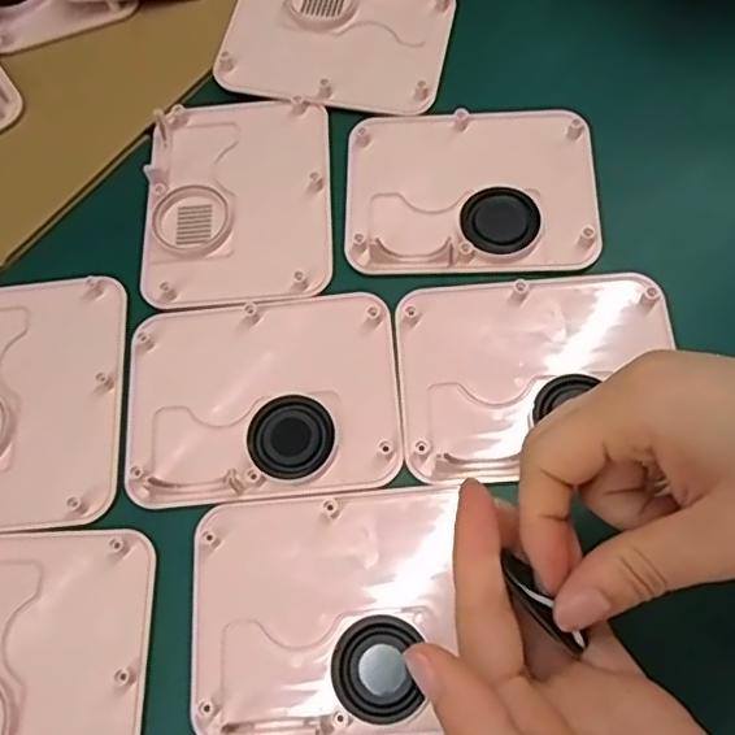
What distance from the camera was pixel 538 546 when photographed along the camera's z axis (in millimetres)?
231

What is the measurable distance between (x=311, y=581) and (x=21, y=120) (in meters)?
0.313

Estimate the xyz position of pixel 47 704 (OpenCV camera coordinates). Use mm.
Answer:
(-131, 138, 305)

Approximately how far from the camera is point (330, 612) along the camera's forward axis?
0.310 meters

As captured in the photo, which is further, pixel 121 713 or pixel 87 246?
pixel 87 246

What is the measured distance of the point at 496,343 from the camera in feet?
1.153

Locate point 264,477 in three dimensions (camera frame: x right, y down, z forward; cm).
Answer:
(-4.6, 4.8, 32.8)

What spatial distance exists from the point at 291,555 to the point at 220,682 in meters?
0.057

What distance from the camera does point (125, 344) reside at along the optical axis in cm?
36.4

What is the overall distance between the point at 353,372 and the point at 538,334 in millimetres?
89

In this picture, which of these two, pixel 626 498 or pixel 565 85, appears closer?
pixel 626 498

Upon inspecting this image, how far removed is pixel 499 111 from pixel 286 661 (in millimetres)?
295

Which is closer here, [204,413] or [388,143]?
[204,413]

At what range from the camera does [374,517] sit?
32.2cm

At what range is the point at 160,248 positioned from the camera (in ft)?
1.265

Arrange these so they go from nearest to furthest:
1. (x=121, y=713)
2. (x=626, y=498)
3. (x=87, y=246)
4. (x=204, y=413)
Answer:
(x=626, y=498) → (x=121, y=713) → (x=204, y=413) → (x=87, y=246)

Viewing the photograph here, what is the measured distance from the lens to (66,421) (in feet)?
1.152

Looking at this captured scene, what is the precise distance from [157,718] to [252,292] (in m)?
0.194

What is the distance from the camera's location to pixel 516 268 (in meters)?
0.365

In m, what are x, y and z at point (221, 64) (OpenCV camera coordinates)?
(-0.083, -0.172, 0.421)

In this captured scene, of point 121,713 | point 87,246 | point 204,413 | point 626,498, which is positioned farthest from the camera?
point 87,246

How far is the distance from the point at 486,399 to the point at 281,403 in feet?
0.308

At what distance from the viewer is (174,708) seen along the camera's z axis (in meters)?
0.297
